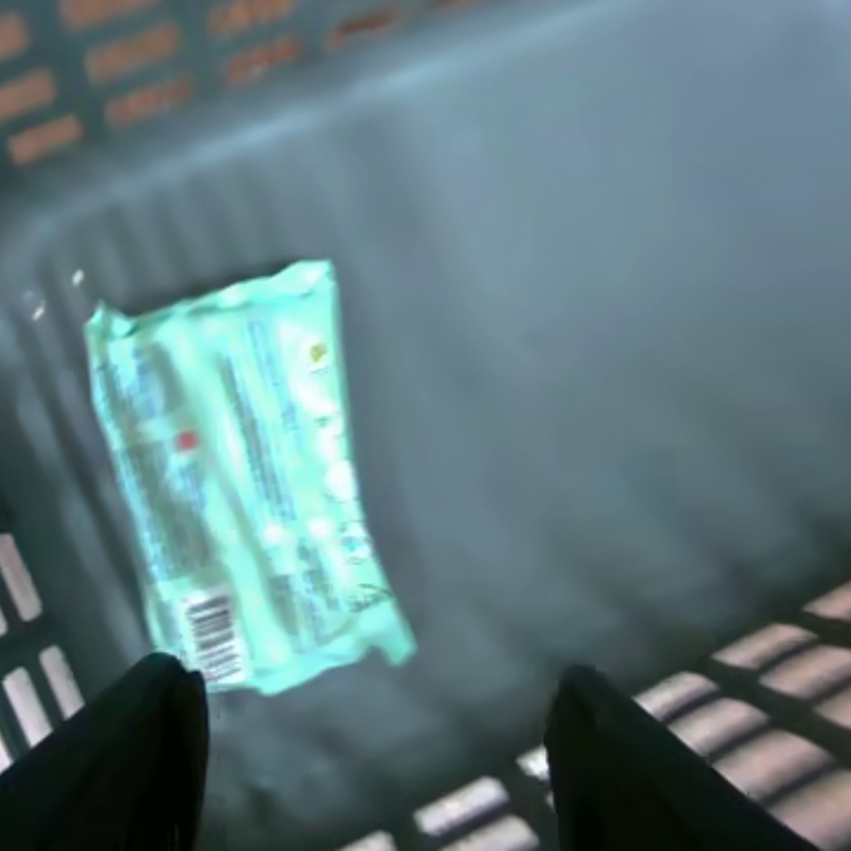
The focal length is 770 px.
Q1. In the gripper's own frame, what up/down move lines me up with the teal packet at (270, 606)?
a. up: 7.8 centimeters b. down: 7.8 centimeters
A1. b

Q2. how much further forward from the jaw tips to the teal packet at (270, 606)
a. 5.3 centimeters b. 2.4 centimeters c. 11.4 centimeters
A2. c

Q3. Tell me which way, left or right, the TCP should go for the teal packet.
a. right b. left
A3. b

